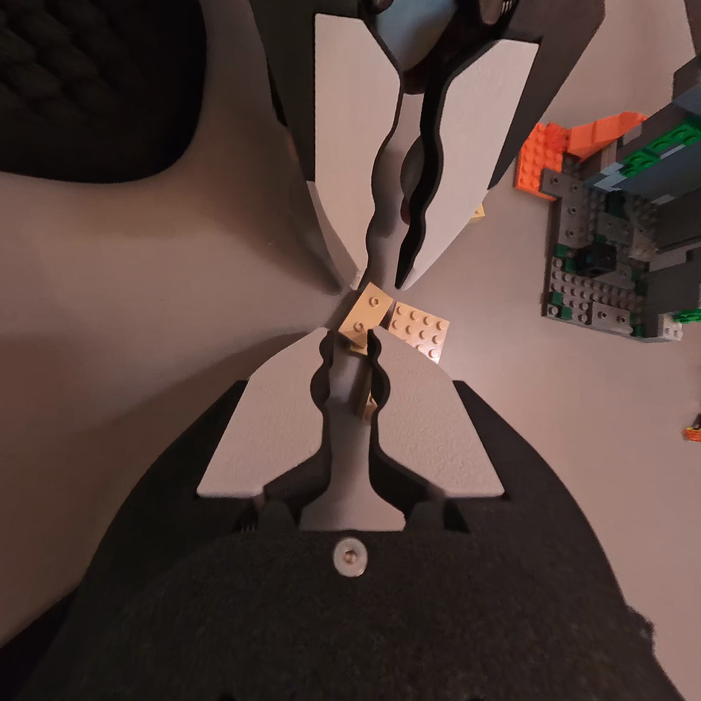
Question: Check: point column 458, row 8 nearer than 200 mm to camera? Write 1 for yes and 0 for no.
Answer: 1

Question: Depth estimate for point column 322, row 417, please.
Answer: 81 mm.

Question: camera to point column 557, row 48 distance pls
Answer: 89 mm.

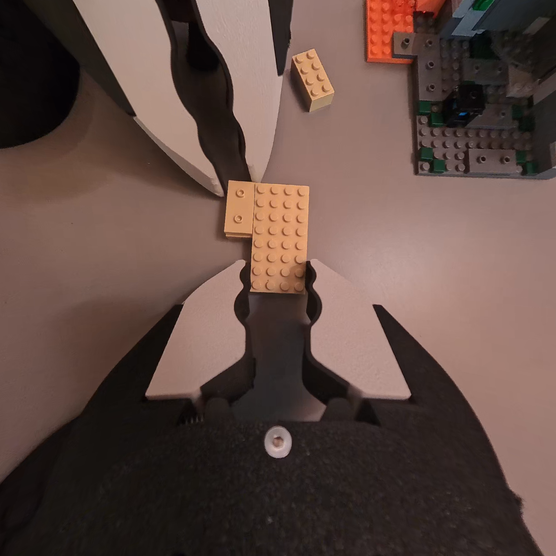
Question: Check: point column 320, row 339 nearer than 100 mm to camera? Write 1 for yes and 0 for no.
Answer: 1

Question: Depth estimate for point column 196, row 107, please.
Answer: 154 mm.

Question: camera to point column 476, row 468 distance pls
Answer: 49 mm.

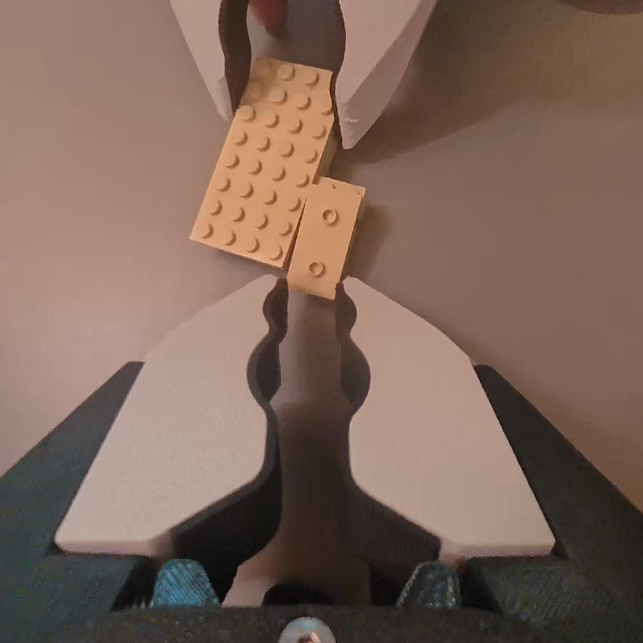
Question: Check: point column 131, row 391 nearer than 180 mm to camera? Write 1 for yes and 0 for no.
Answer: 1

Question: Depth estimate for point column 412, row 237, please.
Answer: 159 mm.

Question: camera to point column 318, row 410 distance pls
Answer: 153 mm.

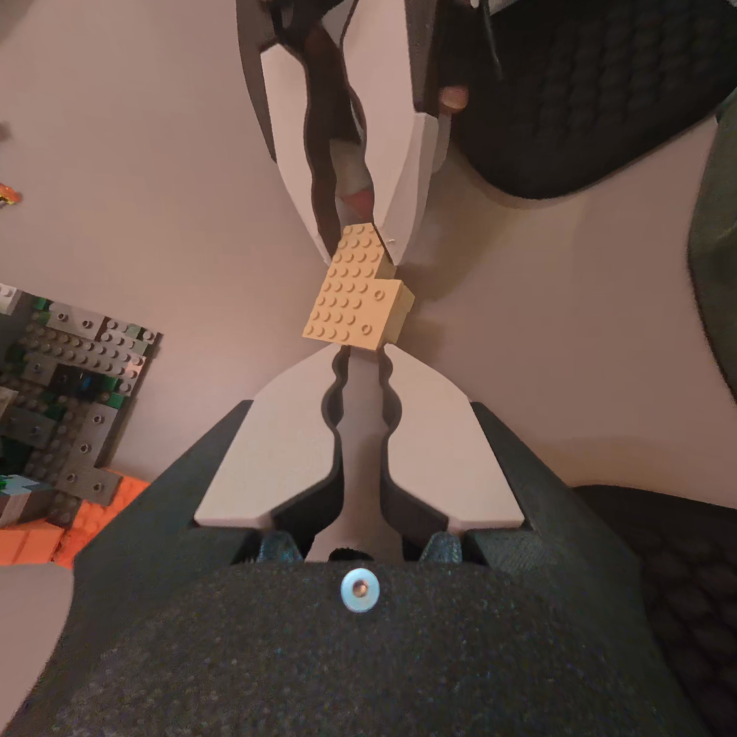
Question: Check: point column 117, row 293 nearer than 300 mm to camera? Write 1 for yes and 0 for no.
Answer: 1

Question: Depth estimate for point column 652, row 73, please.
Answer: 187 mm.

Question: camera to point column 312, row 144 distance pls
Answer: 146 mm.

